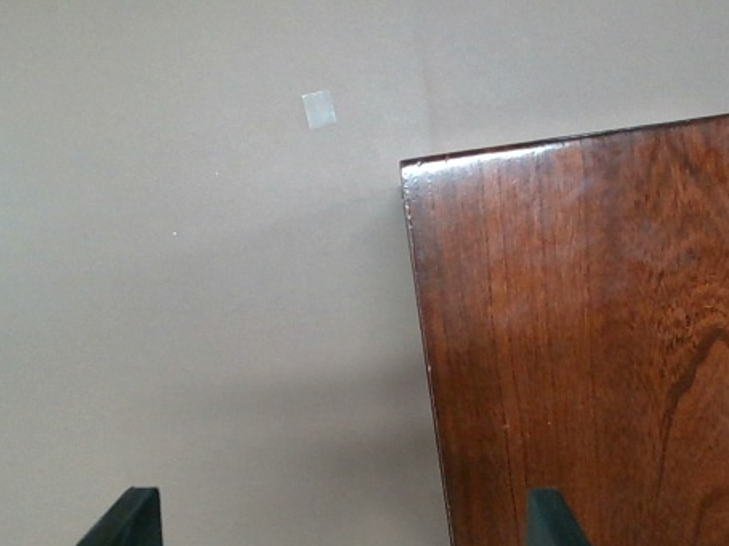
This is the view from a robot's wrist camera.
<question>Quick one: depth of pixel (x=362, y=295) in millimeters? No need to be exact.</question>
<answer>547 millimetres</answer>
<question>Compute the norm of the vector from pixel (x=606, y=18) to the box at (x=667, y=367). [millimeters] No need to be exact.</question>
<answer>331 millimetres</answer>
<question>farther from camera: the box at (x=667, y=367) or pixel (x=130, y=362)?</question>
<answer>Pixel (x=130, y=362)</answer>
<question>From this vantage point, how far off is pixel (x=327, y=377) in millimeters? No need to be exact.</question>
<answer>554 millimetres</answer>
